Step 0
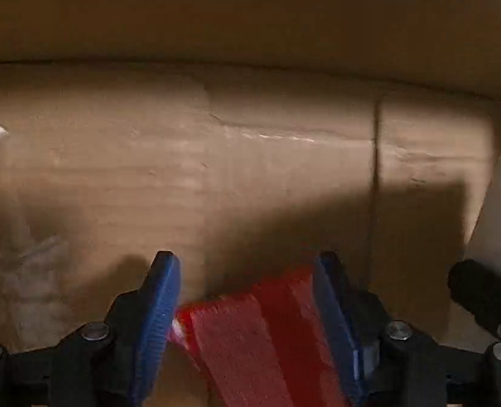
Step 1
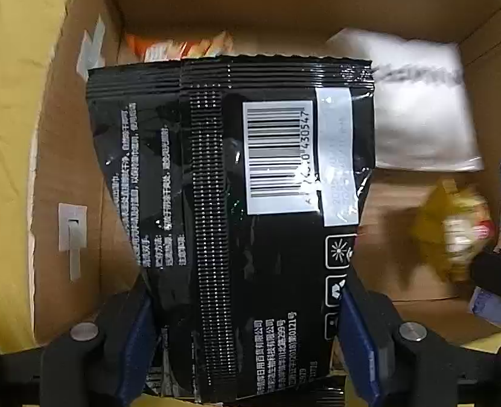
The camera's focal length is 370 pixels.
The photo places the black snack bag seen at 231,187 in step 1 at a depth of 9.0 centimetres.
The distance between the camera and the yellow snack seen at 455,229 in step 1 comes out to 25.8 centimetres.
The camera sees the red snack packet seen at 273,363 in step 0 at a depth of 14.1 centimetres.
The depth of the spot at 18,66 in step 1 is 28.1 centimetres.
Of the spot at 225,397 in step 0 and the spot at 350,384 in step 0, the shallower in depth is the spot at 350,384 in step 0.
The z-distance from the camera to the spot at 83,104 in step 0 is 13.4 centimetres.
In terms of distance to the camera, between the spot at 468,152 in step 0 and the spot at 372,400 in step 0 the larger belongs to the spot at 468,152 in step 0.
